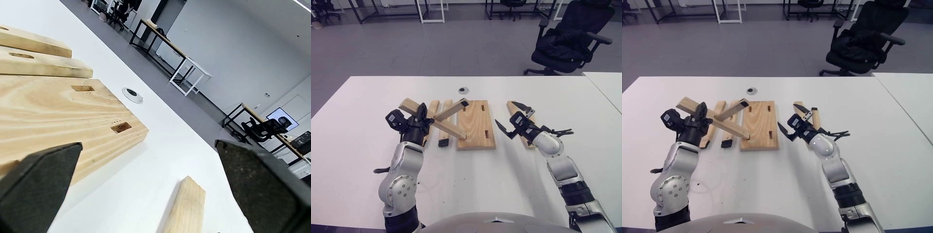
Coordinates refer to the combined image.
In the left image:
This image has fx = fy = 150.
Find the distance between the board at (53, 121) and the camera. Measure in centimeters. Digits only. 15.3
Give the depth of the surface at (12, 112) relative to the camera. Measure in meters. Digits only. 0.134
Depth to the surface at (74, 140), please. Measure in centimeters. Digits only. 15.2
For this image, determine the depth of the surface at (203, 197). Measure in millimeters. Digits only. 218
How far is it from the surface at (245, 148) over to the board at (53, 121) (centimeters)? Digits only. 17.0
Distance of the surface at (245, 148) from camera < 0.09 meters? Yes
